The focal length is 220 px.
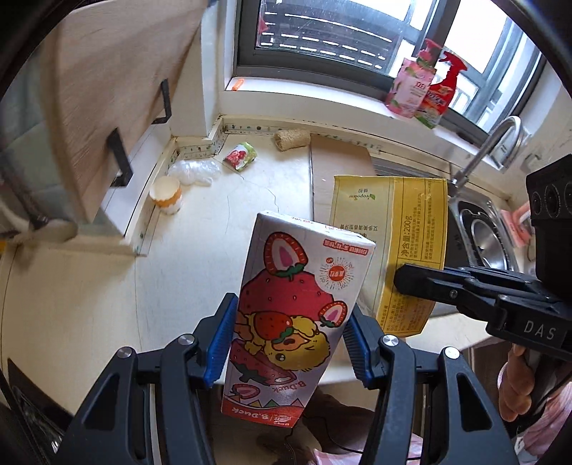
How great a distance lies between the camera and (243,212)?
389 mm

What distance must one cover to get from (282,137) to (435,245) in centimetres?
42.0

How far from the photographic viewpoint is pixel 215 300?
30.9 cm

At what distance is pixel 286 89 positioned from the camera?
0.447 m

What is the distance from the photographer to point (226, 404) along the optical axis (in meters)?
0.106

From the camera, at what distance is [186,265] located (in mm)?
327

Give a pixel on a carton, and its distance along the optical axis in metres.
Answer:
[296, 307], 0.090 metres

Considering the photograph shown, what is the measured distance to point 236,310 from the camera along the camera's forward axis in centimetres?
10.1

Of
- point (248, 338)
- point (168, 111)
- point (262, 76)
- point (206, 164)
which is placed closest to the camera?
point (248, 338)

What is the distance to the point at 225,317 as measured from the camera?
0.089m

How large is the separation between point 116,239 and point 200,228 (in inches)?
6.06

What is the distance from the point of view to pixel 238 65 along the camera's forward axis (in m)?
0.452

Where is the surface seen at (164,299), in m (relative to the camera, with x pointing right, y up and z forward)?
(-0.184, -0.089, 0.296)

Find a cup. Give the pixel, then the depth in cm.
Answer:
[167,195], 33.1 cm

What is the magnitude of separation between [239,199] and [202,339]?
13.90 inches

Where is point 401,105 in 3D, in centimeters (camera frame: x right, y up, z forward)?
(32.0, 37.4, 45.9)

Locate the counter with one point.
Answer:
(89, 286)

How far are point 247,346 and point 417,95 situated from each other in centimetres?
66.1

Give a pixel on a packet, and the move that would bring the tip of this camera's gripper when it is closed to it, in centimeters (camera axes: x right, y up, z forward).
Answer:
[240, 155], offset (-9.1, 21.3, 29.6)

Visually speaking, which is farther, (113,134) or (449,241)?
(449,241)

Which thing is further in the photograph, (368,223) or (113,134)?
(113,134)
